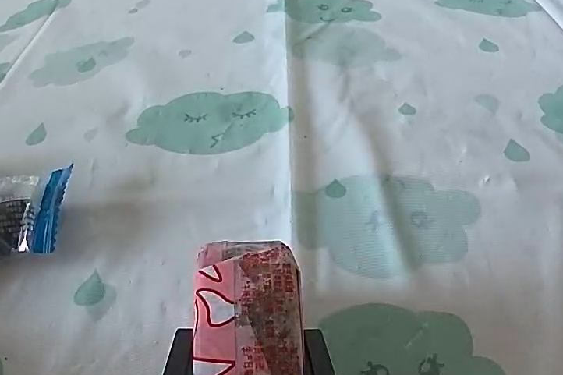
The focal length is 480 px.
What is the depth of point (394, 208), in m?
0.16
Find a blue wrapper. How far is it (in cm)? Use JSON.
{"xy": [2, 217], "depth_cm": 16.3}
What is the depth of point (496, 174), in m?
0.16
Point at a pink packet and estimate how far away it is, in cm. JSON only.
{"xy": [249, 319], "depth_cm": 10.3}
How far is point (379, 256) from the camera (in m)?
0.15
